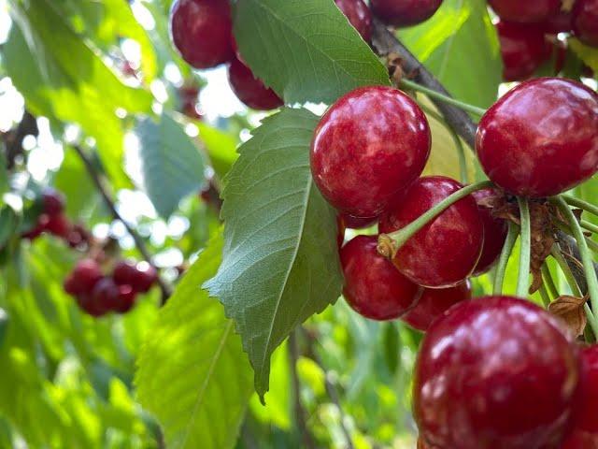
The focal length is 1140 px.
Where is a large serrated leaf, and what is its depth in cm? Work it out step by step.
Position in the image: (276, 240)
Edges: (262, 398), (287, 108)
Size in pixels = √((287 − 262)² + (398 − 108)²) = 291 px
True size ≈ 5.5 cm
Distance = focal length × true size / size in pixels = 1140 × 5.5 / 291 = 21.5 cm
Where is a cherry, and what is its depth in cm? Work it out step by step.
Position in the image: (369, 149)
Edges: (334, 205), (404, 94)
Size in pixels = √((404 − 334)² + (205 − 94)²) = 131 px
True size ≈ 2.3 cm
Distance = focal length × true size / size in pixels = 1140 × 2.3 / 131 = 20.0 cm
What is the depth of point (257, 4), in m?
0.230
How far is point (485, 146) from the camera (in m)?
0.193
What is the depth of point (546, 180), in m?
0.189
